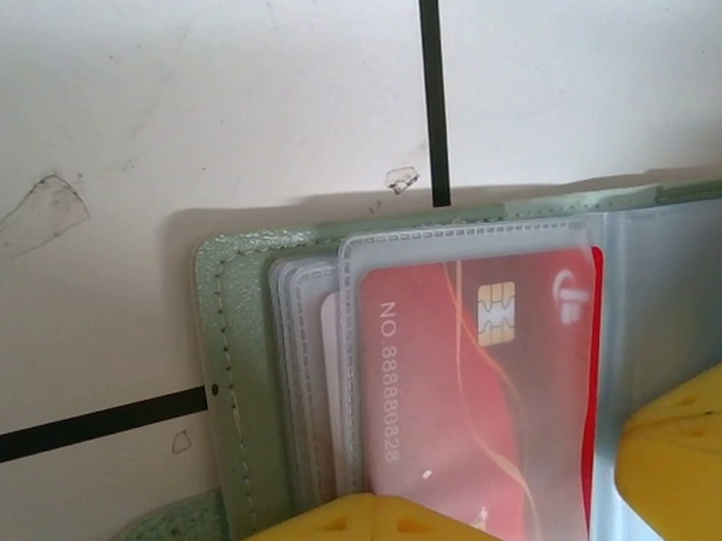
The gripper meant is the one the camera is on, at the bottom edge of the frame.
Query: Relative to my gripper, is the red chip card at (481, 386) on the left or the right?
Result: Right
Query: How far is the red chip card at (481, 386) in front of your fingers, counting only the direction they point? Give it in meters.
Result: 0.016 metres
